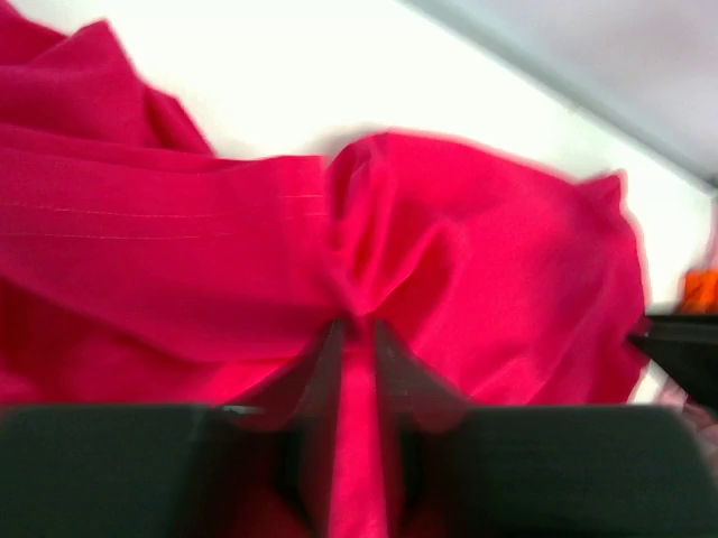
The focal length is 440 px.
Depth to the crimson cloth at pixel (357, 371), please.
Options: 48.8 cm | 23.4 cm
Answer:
23.4 cm
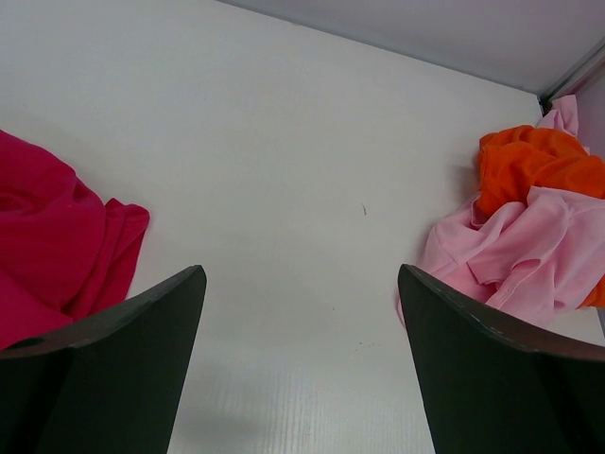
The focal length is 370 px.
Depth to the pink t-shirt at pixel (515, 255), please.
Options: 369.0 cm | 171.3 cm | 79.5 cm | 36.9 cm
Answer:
36.9 cm
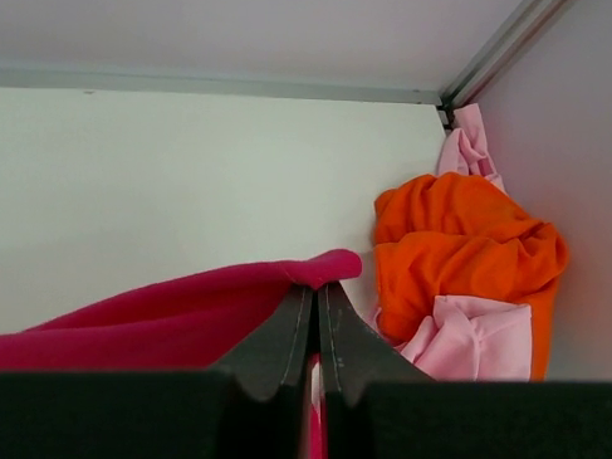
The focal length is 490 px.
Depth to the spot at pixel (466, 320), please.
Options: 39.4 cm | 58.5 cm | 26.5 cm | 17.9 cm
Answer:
39.4 cm
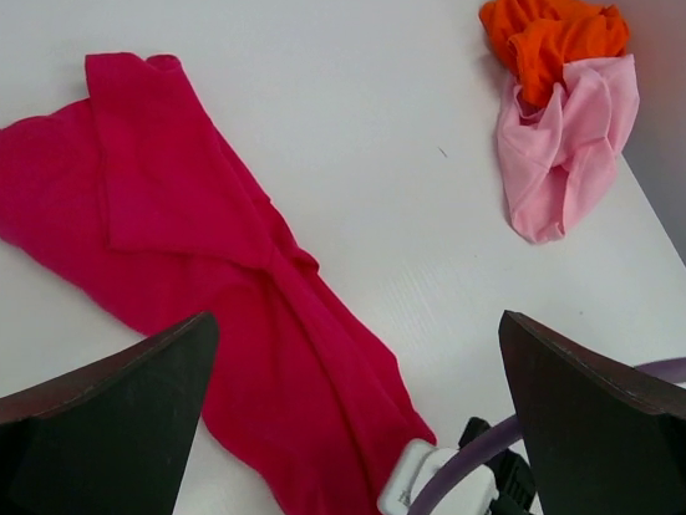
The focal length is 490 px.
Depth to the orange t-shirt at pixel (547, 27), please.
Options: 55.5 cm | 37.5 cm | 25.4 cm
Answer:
55.5 cm
